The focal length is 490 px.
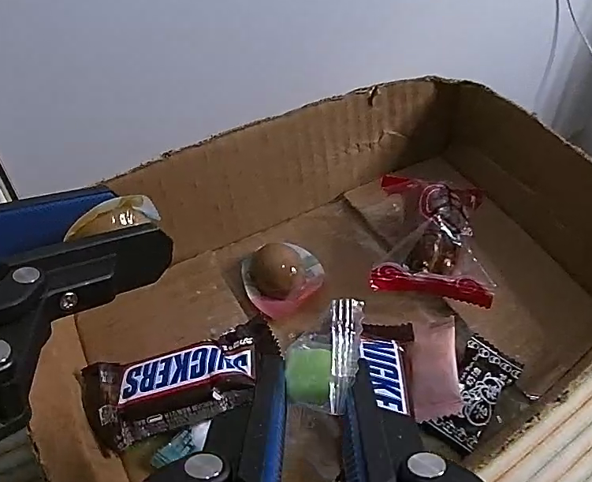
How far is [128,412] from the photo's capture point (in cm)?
16.4

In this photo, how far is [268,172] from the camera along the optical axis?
24.2 cm

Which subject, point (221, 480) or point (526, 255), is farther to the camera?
point (526, 255)

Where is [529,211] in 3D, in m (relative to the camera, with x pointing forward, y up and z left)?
(0.251, 0.017, -0.131)

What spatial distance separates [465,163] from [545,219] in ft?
0.212

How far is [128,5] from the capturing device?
195mm

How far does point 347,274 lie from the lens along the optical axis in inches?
9.38

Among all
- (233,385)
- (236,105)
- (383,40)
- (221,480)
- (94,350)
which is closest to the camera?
(221,480)

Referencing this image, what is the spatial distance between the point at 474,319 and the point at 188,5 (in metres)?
0.202

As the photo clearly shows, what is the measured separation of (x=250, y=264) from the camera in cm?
23.8

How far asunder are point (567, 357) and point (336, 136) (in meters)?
0.162

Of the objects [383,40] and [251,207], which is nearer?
[251,207]

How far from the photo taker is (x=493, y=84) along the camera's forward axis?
385 millimetres

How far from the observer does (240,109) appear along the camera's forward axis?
27.0 centimetres

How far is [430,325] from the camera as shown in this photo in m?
0.213

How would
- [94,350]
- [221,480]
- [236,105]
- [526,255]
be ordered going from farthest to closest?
[236,105] → [526,255] → [94,350] → [221,480]

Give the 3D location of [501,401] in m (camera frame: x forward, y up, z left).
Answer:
(0.186, -0.068, -0.088)

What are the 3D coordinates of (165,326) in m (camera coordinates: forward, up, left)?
(0.218, -0.039, 0.061)

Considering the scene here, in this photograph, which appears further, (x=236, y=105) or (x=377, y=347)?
(x=236, y=105)

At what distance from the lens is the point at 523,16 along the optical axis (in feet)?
1.129

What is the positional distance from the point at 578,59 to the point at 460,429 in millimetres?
443

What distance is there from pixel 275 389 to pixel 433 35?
0.951 feet

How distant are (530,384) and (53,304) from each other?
0.190 metres
